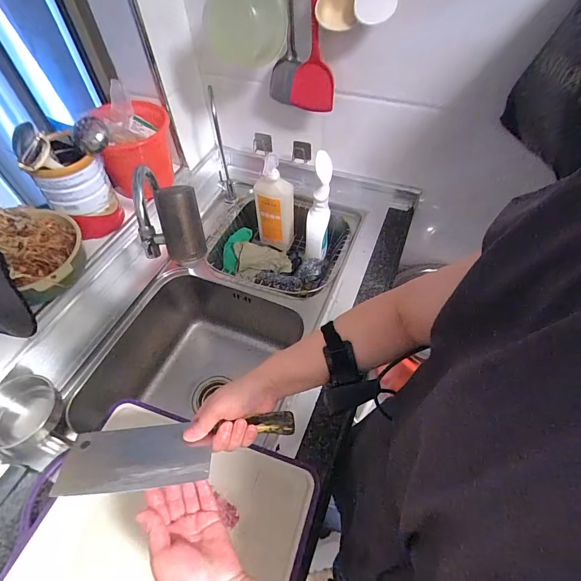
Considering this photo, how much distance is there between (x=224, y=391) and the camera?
1.410ft

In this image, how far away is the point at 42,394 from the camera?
0.585 m

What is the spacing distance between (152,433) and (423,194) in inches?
26.13

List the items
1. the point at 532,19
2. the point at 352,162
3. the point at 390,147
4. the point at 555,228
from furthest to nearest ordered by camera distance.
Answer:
the point at 352,162, the point at 390,147, the point at 532,19, the point at 555,228

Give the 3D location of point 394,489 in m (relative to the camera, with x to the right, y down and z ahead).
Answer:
(0.101, 0.193, 0.337)

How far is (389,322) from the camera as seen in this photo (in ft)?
1.307

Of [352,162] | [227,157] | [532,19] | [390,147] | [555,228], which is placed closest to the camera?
[555,228]

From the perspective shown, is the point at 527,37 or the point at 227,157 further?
the point at 227,157

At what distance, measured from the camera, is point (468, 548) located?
0.209m

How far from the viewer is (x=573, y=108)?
1.202 feet

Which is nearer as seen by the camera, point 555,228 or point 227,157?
point 555,228

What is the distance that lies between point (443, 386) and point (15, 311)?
1.884 feet

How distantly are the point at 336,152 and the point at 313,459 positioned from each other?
23.70 inches

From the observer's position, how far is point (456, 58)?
46.2cm

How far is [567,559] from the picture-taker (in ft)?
0.544

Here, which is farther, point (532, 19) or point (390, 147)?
point (390, 147)

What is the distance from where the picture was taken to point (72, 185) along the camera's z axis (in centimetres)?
58.7

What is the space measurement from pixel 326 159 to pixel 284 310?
0.308m

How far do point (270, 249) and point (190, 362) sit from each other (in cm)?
33.7

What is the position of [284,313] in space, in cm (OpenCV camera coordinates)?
(-1.2, 4.7, 72.9)

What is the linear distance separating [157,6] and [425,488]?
91.1 cm

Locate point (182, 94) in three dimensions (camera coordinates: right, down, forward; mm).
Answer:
(-220, -400, 708)

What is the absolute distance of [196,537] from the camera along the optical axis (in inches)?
14.38
